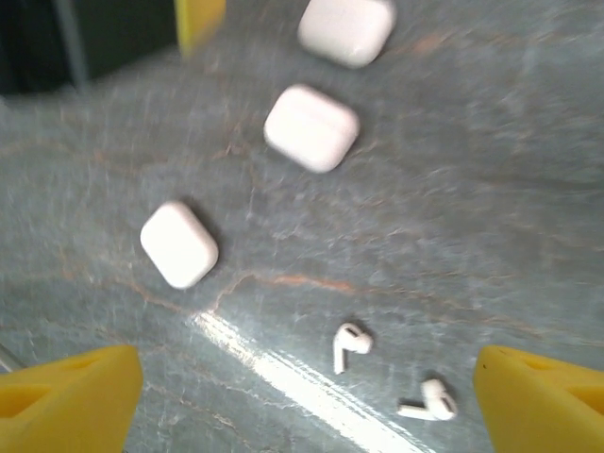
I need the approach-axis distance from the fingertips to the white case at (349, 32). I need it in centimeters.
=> The white case at (349, 32) is 19.7 centimeters ahead.
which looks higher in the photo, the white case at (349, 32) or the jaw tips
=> In the photo, the white case at (349, 32) appears higher than the jaw tips.
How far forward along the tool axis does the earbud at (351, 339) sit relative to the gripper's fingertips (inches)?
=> Approx. 4.0 inches.
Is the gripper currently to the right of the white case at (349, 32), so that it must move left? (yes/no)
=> no
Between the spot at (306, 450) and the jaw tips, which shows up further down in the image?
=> The spot at (306, 450) is further down in the image.
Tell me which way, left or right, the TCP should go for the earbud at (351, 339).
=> Going by the photo, right.
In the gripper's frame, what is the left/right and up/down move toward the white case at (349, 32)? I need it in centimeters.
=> Move the gripper 2.8 centimeters to the right and 8.0 centimeters up.
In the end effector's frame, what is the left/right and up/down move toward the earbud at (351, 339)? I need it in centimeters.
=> To center the earbud at (351, 339) on the tool axis, the gripper moves 2.7 centimeters to the right and 8.9 centimeters down.
